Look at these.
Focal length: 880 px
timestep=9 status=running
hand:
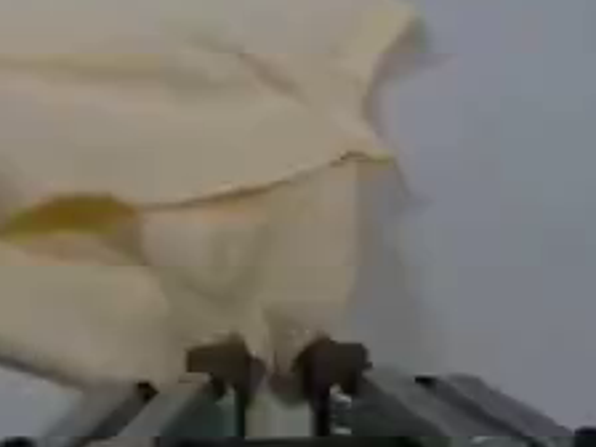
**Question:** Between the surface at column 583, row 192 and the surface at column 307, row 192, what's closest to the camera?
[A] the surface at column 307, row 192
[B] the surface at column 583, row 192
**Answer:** A

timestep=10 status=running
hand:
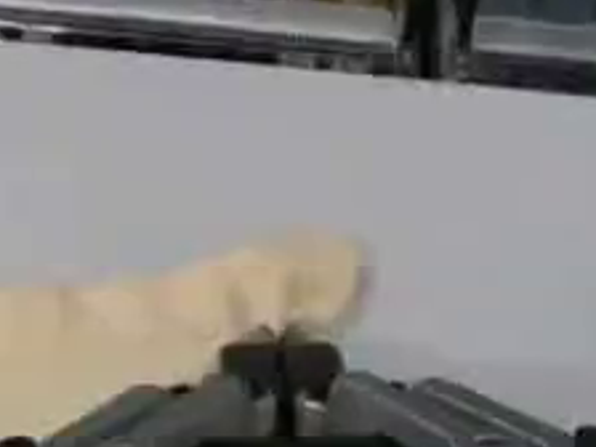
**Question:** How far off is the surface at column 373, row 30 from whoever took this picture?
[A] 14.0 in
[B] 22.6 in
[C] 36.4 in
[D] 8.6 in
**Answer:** C

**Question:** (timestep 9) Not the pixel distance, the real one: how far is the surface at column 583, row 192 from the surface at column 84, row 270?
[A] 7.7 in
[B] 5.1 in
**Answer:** A

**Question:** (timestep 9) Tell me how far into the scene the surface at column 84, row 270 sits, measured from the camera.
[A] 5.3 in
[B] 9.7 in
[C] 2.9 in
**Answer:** B

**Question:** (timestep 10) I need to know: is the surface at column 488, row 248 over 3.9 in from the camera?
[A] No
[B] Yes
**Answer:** B

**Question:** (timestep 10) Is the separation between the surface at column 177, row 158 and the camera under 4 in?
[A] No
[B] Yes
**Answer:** A

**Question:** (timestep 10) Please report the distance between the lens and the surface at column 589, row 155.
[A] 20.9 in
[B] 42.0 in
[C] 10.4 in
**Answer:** C

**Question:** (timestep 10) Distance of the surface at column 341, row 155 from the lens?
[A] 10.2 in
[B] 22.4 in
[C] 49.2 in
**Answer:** A

